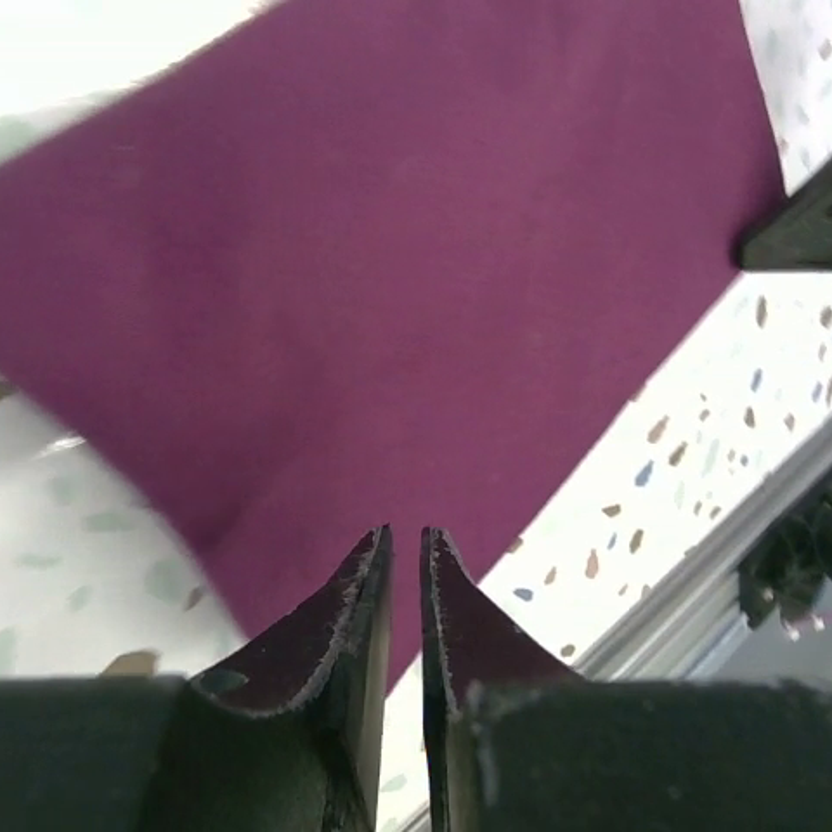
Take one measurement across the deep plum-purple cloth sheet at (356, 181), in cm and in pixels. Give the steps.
Actual size ~ 17.3 cm
Endpoints: (218, 42), (603, 429)
Size in the image = sqrt((603 - 218)**2 + (429 - 42)**2) = 546 px
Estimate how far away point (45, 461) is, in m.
0.191
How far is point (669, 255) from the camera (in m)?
0.265
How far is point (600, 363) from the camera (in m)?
0.250
